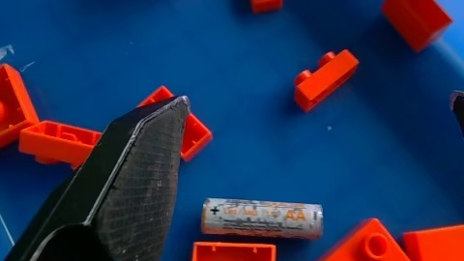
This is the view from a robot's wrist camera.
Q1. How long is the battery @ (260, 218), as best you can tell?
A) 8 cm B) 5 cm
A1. B) 5 cm

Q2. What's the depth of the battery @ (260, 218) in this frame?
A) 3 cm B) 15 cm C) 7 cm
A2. B) 15 cm

